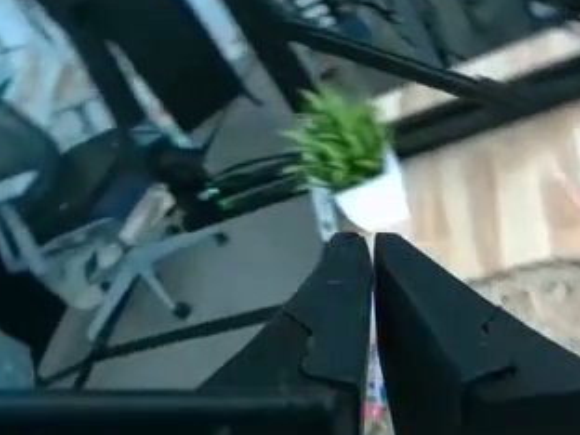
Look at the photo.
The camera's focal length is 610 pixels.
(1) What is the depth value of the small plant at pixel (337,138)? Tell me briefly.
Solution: From the viewpoint of this photo, the small plant at pixel (337,138) is 0.609 m away.
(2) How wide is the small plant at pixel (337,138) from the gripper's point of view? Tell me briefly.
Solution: The breadth of the small plant at pixel (337,138) is about 0.101 m.
